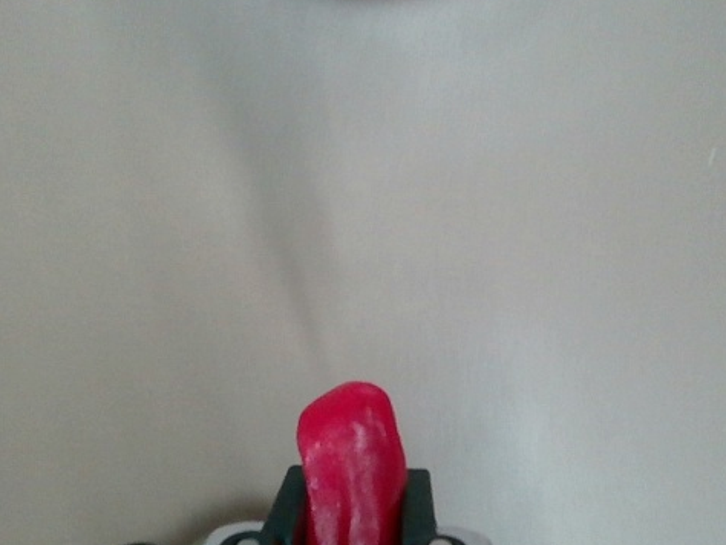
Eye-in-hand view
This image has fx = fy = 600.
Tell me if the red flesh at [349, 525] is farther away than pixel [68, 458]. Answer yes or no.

no

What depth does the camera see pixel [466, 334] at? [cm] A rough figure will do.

33 centimeters

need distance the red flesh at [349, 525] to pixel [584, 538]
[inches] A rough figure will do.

11 inches

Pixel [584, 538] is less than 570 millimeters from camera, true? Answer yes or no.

yes

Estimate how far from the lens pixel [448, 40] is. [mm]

303 millimeters

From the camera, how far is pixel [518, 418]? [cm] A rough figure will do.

34 centimeters

